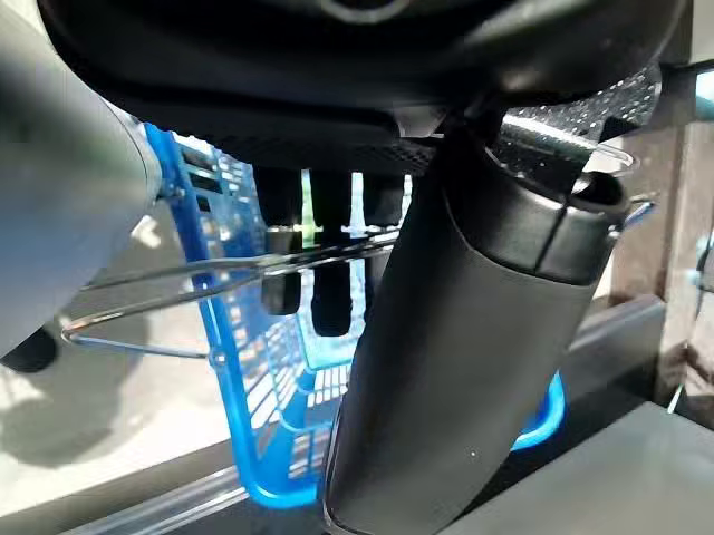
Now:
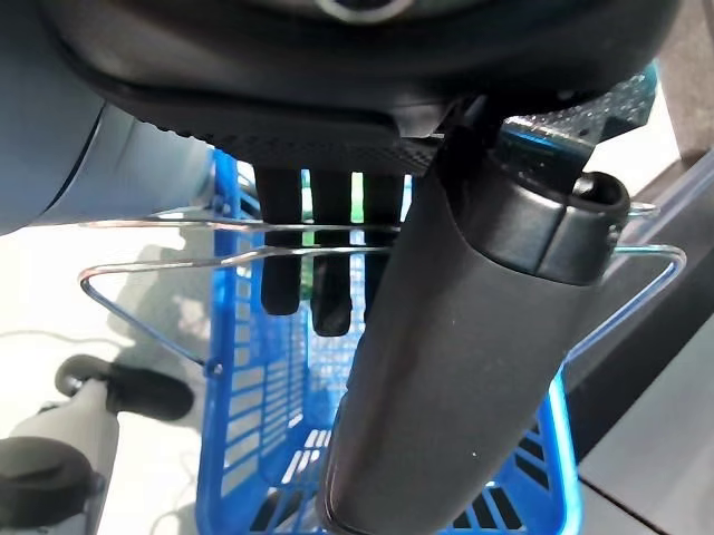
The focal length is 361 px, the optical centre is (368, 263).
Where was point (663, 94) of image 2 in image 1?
hidden
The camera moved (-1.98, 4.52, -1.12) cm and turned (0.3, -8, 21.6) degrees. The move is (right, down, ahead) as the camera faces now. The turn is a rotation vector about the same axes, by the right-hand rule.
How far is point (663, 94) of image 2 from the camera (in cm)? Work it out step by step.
Match in image 1: hidden, so can't triangulate
Depth ≈ 85.7 cm
